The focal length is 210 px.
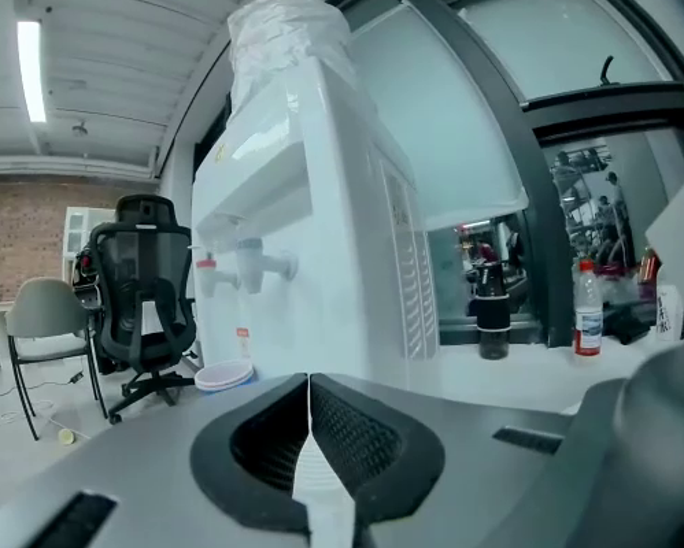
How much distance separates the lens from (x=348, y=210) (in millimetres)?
130

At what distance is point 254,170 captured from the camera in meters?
0.17

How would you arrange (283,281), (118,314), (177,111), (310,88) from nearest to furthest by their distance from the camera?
(310,88) → (283,281) → (118,314) → (177,111)

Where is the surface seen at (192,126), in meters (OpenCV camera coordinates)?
(-1.622, -1.713, 1.668)

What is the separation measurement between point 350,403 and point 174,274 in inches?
45.12

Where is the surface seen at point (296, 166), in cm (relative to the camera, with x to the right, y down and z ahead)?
(-3.7, -9.4, 16.4)

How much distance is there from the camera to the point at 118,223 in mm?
565

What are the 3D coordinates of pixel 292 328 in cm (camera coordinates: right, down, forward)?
(-4.8, 5.4, 19.6)

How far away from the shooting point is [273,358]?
0.21 metres

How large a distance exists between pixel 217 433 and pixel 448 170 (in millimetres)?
858

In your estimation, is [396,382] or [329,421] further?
[396,382]

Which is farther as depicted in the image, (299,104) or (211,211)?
(211,211)

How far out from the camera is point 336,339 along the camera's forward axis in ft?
0.43

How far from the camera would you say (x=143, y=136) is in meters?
1.61

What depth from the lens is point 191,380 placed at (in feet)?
3.16

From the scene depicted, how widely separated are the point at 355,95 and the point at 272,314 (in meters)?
0.26

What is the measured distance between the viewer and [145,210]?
2.121ft

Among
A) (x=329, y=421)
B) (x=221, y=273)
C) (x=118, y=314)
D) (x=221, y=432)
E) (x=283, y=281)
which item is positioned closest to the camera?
(x=221, y=432)

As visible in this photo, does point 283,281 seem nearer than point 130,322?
Yes

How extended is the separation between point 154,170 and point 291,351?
3.59m

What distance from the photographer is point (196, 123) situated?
1.65 m

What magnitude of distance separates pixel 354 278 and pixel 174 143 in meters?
3.06

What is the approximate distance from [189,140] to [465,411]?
121.07 inches
